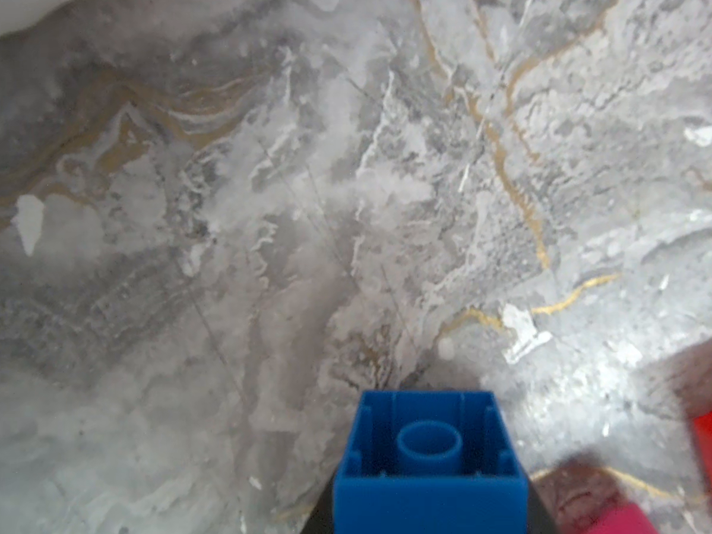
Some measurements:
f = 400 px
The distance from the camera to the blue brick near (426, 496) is 6.5cm.
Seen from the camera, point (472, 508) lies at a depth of 6.4cm.
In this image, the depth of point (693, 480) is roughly 9.2cm.
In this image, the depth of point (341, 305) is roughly 9.9cm.
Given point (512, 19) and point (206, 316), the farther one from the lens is point (206, 316).
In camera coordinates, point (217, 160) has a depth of 9.8cm.
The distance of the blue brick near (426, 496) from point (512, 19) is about 9.1cm.
